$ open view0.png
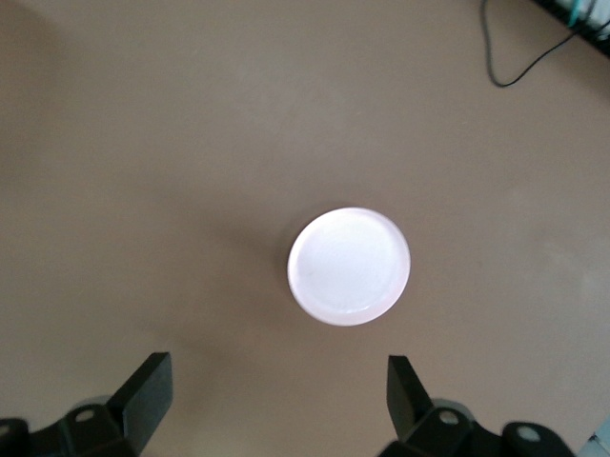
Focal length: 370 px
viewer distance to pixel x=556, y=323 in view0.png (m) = 0.625
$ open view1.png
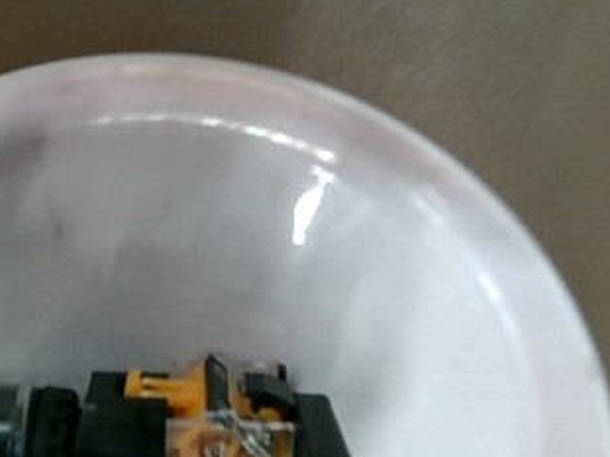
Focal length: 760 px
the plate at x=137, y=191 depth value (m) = 0.154
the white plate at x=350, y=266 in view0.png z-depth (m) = 0.570
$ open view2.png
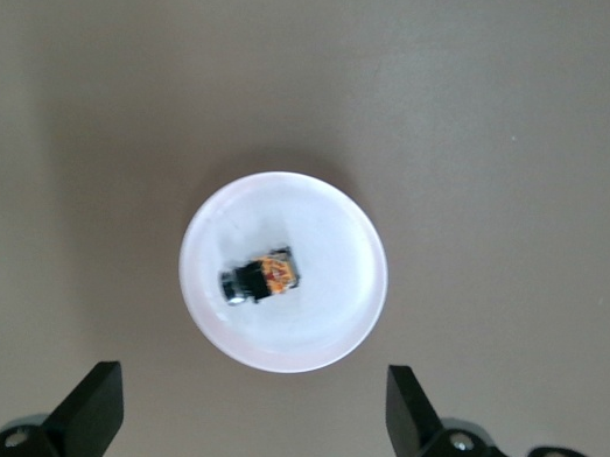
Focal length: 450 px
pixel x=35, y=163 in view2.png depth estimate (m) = 0.426
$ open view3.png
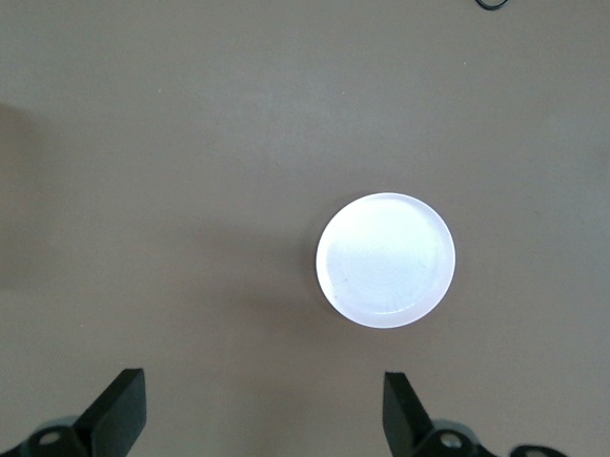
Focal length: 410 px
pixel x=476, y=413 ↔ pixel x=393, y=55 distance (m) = 0.518
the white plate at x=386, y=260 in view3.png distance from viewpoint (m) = 0.557
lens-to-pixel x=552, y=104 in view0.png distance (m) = 0.553
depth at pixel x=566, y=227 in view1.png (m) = 0.173
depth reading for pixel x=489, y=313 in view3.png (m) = 0.574
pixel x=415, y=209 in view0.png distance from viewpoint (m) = 0.568
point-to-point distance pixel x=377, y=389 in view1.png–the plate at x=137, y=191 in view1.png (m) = 0.066
